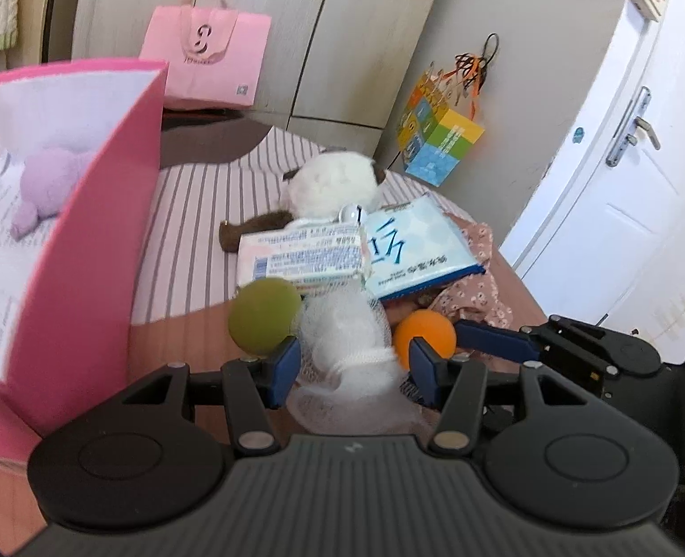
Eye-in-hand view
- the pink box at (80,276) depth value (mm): 84
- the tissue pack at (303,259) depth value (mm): 195
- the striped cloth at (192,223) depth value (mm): 243
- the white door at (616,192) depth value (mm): 606
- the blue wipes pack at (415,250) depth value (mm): 219
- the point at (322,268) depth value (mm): 190
